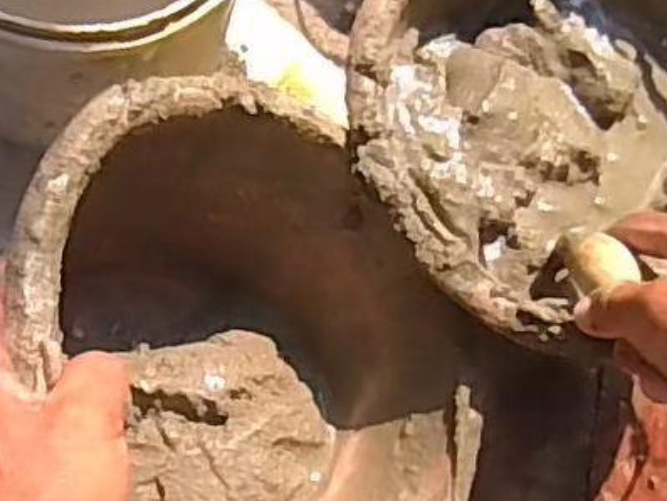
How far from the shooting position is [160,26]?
16.38 inches

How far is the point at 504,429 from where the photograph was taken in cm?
60.6

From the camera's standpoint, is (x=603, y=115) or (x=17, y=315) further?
(x=603, y=115)

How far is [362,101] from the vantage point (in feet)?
1.549

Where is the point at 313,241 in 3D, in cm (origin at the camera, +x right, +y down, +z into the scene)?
(-1.1, -0.4, 52.6)

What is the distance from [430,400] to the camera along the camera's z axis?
1.640 ft

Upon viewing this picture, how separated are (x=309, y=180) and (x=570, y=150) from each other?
5.37 inches

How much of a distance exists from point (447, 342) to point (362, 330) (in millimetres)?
57

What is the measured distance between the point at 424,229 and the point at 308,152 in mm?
75

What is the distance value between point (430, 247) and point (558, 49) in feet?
0.547

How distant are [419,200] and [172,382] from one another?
162mm

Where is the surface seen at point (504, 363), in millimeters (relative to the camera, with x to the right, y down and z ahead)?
(110, 73, 605)

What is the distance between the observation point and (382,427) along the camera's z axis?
516 millimetres

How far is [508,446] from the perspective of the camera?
60.6 centimetres

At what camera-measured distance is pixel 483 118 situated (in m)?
0.481

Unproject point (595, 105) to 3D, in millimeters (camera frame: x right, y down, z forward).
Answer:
(149, -81, 545)

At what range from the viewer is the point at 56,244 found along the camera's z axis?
0.375 m

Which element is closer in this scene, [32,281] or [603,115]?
[32,281]

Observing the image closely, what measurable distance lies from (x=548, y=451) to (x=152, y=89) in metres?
0.353

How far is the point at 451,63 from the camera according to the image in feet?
1.764
